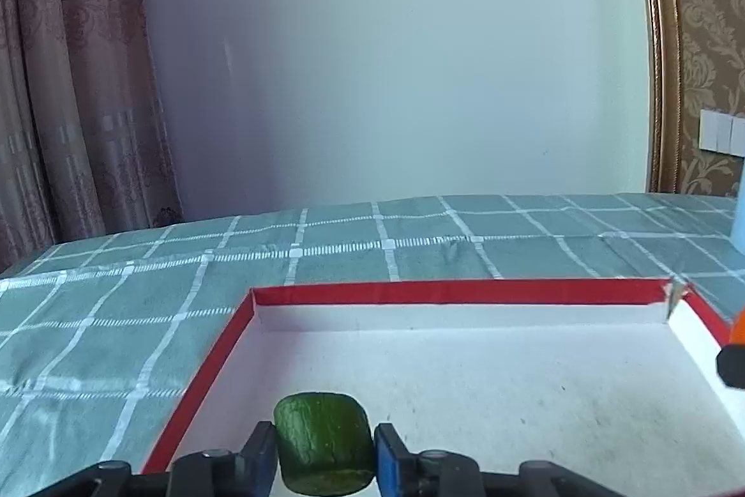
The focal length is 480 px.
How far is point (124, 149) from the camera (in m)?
1.099
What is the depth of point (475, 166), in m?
1.054
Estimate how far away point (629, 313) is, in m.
0.296
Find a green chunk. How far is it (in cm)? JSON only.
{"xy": [325, 441], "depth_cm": 13.2}
